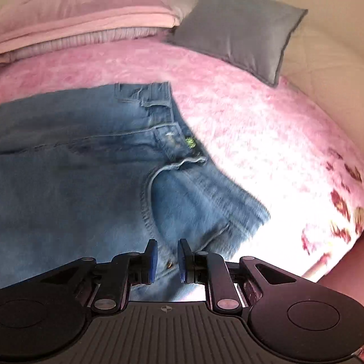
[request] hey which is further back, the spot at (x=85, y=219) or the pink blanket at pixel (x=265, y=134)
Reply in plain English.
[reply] That would be the pink blanket at pixel (x=265, y=134).
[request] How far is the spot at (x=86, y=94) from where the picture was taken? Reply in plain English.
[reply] I'd say 35.6 centimetres.
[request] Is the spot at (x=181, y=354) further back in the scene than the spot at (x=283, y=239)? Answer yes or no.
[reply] No.
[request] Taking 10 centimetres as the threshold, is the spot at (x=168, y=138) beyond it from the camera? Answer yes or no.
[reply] Yes.
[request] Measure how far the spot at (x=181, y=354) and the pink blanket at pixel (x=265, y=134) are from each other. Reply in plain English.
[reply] The distance is about 39.0 centimetres.
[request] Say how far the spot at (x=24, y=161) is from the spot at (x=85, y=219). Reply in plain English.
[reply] About 12.5 centimetres apart.
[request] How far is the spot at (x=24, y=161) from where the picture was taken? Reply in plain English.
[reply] The depth is 21.2 centimetres.
